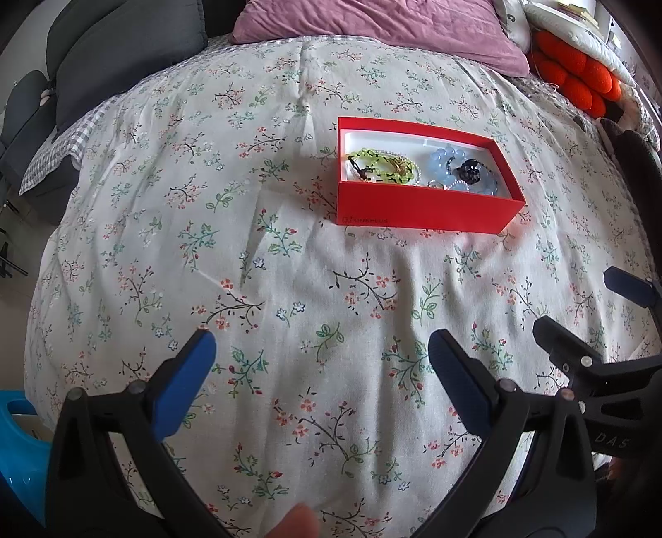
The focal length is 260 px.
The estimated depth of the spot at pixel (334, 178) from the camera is 10 in.
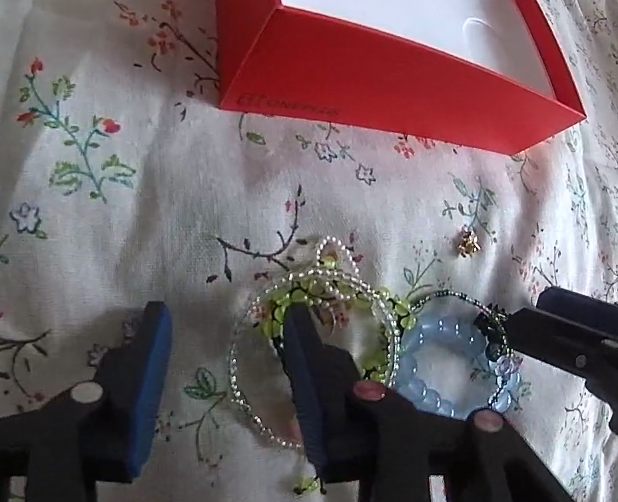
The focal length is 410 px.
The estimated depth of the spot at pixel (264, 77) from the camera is 5 in.
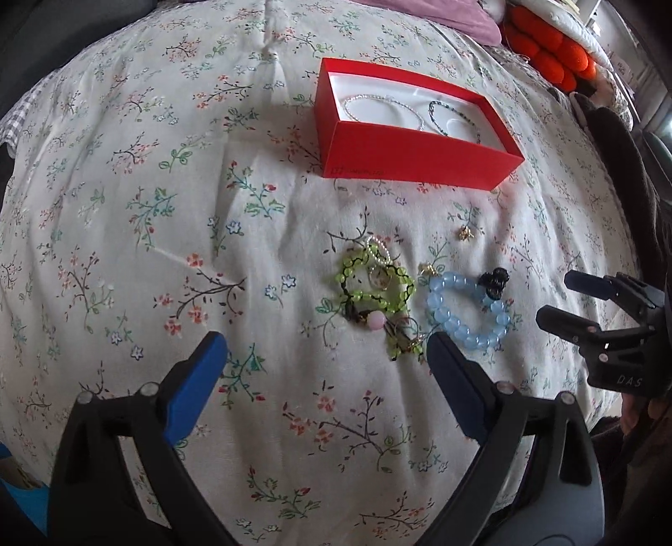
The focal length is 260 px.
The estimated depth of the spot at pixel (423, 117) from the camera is 7 in.
